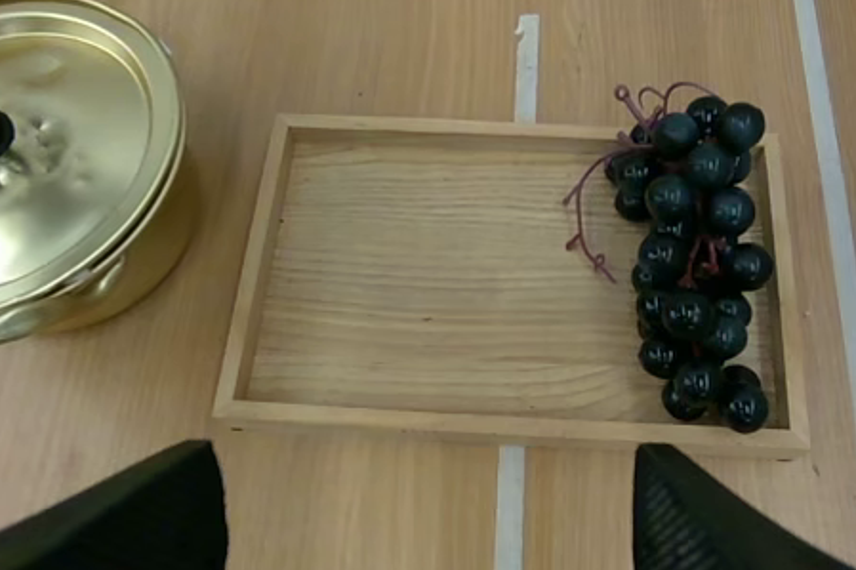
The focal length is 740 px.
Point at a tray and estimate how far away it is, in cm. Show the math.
Pixel: (412, 286)
Endpoints: (511, 443), (525, 127)
Apparent size = sqrt((525 - 511)^2 + (443 - 127)^2) = 316 px
Real size ≈ 15.9 cm
Distance from the camera = focal length * real size / apparent size = 740 * 15.9 / 316 = 37.2 cm
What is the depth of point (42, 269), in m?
0.30
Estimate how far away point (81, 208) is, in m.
0.31
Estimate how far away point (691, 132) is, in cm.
32.3
